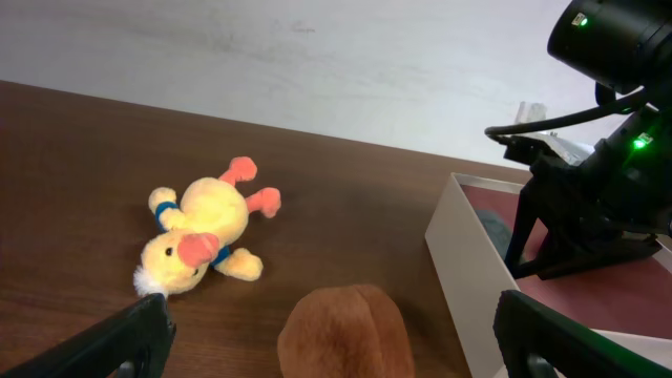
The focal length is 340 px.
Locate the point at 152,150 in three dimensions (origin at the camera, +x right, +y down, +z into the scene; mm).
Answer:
(-254, -54, 466)

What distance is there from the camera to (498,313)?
0.313ft

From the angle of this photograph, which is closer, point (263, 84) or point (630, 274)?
point (630, 274)

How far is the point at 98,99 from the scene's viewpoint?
0.570 metres

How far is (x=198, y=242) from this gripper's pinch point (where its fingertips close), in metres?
0.198

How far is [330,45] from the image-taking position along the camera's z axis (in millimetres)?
549

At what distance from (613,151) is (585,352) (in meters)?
0.215

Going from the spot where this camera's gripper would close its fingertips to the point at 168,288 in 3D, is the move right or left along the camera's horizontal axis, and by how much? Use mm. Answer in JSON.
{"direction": "left", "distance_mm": 130}

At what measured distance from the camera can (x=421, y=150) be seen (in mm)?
649

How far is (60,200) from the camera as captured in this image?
0.350m

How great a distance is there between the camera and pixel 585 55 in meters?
0.219

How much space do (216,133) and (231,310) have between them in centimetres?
34.4

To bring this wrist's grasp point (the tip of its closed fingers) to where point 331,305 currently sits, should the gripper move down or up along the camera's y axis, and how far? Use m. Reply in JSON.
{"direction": "down", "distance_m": 0.035}

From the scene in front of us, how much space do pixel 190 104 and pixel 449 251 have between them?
0.492 metres

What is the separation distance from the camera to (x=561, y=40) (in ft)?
0.747

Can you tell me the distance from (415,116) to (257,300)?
445 mm

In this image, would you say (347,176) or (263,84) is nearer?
(347,176)

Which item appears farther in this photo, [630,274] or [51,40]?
[51,40]

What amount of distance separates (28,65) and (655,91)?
2.590 feet

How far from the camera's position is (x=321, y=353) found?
0.632 feet

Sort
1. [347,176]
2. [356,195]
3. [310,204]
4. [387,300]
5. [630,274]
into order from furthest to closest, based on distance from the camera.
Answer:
[347,176], [356,195], [310,204], [630,274], [387,300]

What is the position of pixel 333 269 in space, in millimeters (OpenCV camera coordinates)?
(-4, 80, 344)

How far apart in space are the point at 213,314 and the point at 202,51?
0.440 m

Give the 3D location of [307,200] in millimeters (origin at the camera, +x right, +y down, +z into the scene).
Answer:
(-39, 13, 439)

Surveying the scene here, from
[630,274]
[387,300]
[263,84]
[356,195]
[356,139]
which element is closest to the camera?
[387,300]

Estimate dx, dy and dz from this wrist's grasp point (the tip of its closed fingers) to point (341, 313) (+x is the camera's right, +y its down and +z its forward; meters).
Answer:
(0.003, 0.038, 0.102)

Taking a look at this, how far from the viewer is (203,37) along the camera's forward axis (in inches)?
21.15
